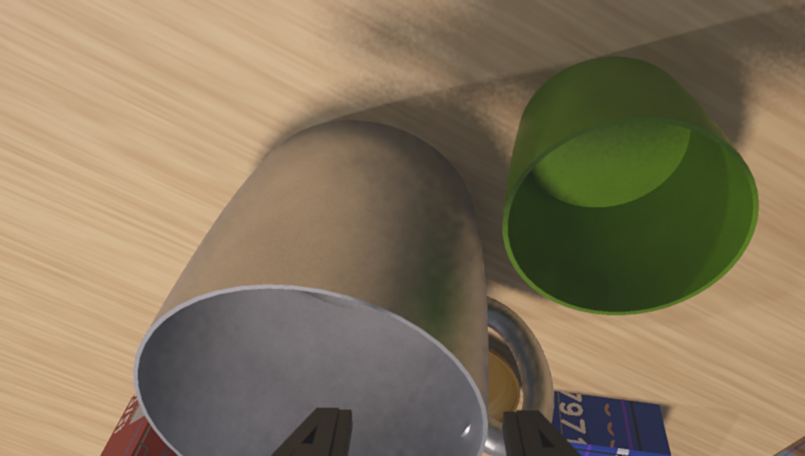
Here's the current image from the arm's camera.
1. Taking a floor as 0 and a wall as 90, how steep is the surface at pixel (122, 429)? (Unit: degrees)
90 deg.
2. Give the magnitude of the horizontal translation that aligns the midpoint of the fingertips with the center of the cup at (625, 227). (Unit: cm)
4.7 cm.
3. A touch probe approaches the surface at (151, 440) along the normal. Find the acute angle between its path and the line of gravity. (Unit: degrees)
90 deg.
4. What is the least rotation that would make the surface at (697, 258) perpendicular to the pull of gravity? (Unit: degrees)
86 deg.
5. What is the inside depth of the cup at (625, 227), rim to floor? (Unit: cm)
4.6 cm.
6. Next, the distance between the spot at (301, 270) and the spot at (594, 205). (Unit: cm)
11.8 cm.
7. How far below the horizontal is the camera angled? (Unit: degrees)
53 deg.
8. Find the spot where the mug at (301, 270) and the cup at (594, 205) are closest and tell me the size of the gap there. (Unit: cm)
1.0 cm.
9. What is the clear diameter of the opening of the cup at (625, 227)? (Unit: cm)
6.2 cm.
